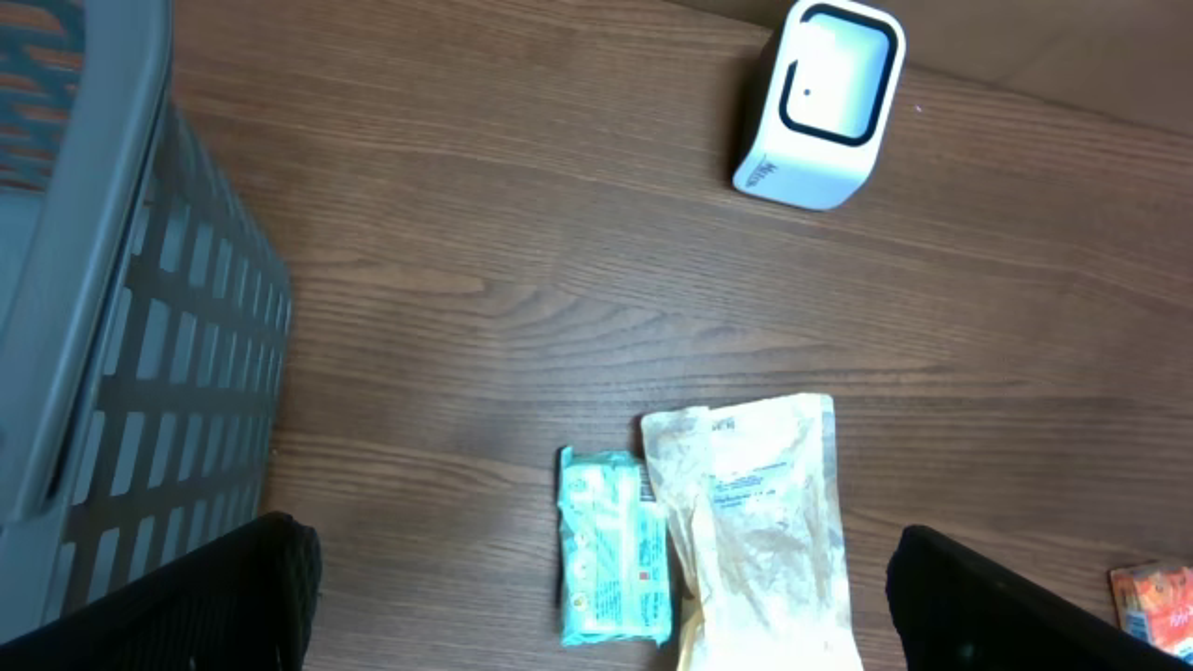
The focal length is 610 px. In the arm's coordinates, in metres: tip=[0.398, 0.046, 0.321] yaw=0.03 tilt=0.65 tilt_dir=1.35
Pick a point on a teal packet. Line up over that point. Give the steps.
Teal packet: at (616, 608)
Spot straight below the gripper: (507, 464)
Offset right in the image ≈ 0.069 m
Offset up in the image ≈ -0.088 m
Image right, in the arm's axes = (cos(yaw), sin(yaw)) = (cos(0.03), sin(0.03)) = (1.000, 0.030)
Image up, in the arm's axes = (-sin(yaw), cos(yaw)) = (-0.030, 1.000)
Move = offset right · image right + offset up · image up = 0.069 · (1.000, 0.030) + (-0.088) · (-0.030, 1.000) = (0.072, -0.086) m
Target = tip + move = (0.398, 0.046) + (0.072, -0.086) = (0.470, -0.040) m
Length of the move = √(0.072² + (-0.086)²) = 0.112 m
Lined up before the move (within 0.02 m)? 0.112 ≥ 0.02, so no
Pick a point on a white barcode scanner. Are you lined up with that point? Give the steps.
White barcode scanner: at (830, 62)
Spot straight below the gripper: (507, 464)
Offset right in the image ≈ 0.206 m
Offset up in the image ≈ 0.274 m
Image right, in the arm's axes = (cos(yaw), sin(yaw)) = (cos(0.03), sin(0.03)) = (1.000, 0.030)
Image up, in the arm's axes = (-sin(yaw), cos(yaw)) = (-0.030, 1.000)
Move = offset right · image right + offset up · image up = 0.206 · (1.000, 0.030) + 0.274 · (-0.030, 1.000) = (0.198, 0.280) m
Target = tip + move = (0.398, 0.046) + (0.198, 0.280) = (0.596, 0.326) m
Length of the move = √(0.198² + 0.280²) = 0.343 m
Lined up (within 0.02 m)? 0.343 ≥ 0.02, so no
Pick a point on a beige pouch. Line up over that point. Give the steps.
Beige pouch: at (742, 457)
Spot straight below the gripper: (507, 464)
Offset right in the image ≈ 0.161 m
Offset up in the image ≈ 0.006 m
Image right, in the arm's axes = (cos(yaw), sin(yaw)) = (cos(0.03), sin(0.03)) = (1.000, 0.030)
Image up, in the arm's axes = (-sin(yaw), cos(yaw)) = (-0.030, 1.000)
Move = offset right · image right + offset up · image up = 0.161 · (1.000, 0.030) + 0.006 · (-0.030, 1.000) = (0.161, 0.011) m
Target = tip + move = (0.398, 0.046) + (0.161, 0.011) = (0.559, 0.057) m
Length of the move = √(0.161² + 0.011²) = 0.161 m
Lined up before the move (within 0.02 m)? 0.161 ≥ 0.02, so no
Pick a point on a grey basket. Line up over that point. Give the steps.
Grey basket: at (146, 282)
Spot straight below the gripper: (507, 464)
Offset right in the image ≈ -0.121 m
Offset up in the image ≈ 0.064 m
Image right, in the arm's axes = (cos(yaw), sin(yaw)) = (cos(0.03), sin(0.03)) = (1.000, 0.030)
Image up, in the arm's axes = (-sin(yaw), cos(yaw)) = (-0.030, 1.000)
Move = offset right · image right + offset up · image up = -0.121 · (1.000, 0.030) + 0.064 · (-0.030, 1.000) = (-0.123, 0.060) m
Target = tip + move = (0.398, 0.046) + (-0.123, 0.060) = (0.275, 0.106) m
Length of the move = √((-0.123)² + 0.060²) = 0.137 m
Lined up before the move (within 0.02 m)? 0.137 ≥ 0.02, so no
